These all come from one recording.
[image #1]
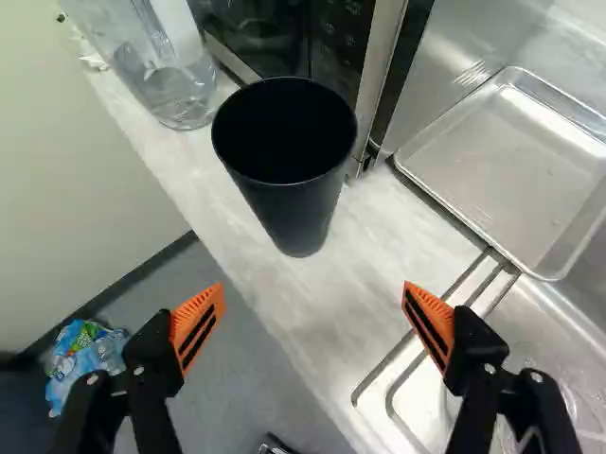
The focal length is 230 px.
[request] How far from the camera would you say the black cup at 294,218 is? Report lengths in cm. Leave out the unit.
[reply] 16.1
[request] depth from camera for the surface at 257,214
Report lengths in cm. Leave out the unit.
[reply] 17.7
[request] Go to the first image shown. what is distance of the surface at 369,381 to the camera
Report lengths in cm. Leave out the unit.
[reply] 22.9
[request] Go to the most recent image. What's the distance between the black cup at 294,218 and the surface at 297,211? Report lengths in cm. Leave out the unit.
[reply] 0.9
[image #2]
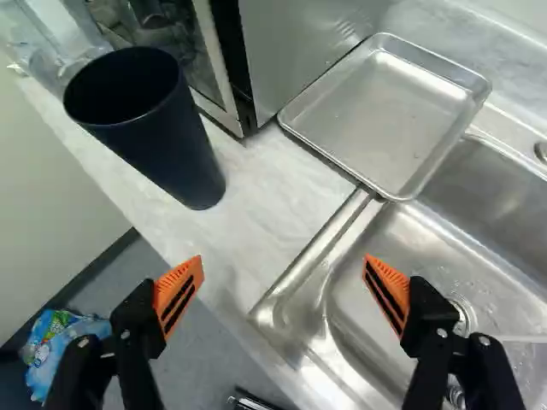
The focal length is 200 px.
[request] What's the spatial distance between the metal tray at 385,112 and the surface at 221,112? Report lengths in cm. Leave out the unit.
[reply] 27.0
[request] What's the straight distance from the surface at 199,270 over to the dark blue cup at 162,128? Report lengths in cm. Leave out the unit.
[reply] 11.9
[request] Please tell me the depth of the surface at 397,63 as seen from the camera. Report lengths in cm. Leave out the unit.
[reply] 38.9
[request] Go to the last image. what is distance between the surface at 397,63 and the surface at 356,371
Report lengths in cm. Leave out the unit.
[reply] 51.5
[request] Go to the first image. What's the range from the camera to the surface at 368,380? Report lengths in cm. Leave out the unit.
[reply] 23.0
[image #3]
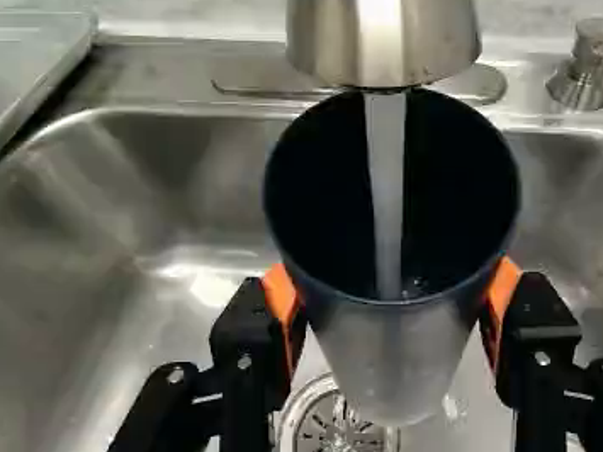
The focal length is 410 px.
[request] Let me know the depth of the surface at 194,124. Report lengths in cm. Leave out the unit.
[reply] 35.9
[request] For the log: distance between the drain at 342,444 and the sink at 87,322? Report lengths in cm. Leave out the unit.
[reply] 26.2
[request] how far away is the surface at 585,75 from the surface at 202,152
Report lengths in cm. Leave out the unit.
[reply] 32.6
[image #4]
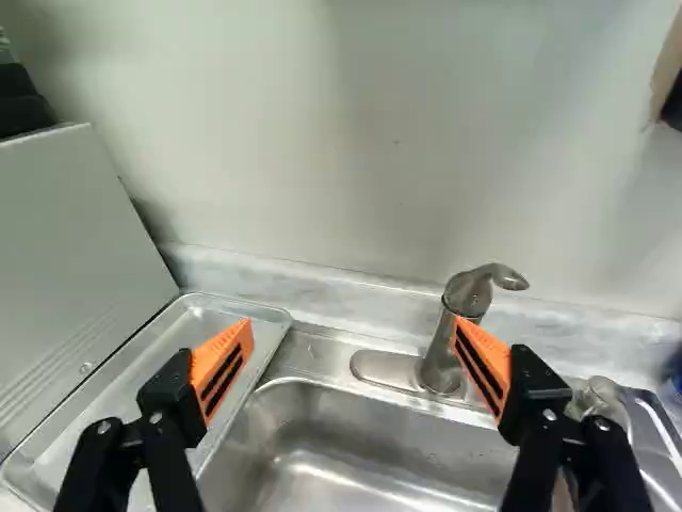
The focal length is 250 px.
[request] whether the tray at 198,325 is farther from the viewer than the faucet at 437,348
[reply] yes
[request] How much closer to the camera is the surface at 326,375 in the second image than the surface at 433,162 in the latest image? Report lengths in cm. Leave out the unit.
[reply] 8.3
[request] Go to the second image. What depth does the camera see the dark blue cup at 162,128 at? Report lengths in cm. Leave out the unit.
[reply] 15.2
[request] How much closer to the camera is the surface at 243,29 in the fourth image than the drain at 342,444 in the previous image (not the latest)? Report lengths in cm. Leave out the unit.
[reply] 11.9
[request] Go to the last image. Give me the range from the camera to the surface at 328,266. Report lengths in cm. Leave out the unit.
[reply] 43.4
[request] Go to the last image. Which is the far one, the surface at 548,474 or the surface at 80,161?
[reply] surface at 80,161
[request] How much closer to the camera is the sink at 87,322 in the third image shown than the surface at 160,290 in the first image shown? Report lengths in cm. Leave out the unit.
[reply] 62.6
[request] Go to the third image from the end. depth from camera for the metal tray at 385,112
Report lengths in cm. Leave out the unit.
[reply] 34.3
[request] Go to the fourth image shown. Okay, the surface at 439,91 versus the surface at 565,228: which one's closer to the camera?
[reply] surface at 439,91
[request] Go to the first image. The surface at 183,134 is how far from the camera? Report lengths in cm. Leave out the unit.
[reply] 35.6
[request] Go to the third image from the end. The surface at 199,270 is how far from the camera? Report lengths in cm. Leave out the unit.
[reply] 18.0
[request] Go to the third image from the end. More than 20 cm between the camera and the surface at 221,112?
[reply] yes
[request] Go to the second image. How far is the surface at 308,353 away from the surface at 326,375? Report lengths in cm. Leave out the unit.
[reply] 2.7
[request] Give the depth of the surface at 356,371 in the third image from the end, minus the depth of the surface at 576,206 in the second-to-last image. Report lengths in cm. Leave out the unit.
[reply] -8.0
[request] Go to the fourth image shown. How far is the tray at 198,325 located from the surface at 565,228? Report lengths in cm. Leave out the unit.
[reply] 57.4
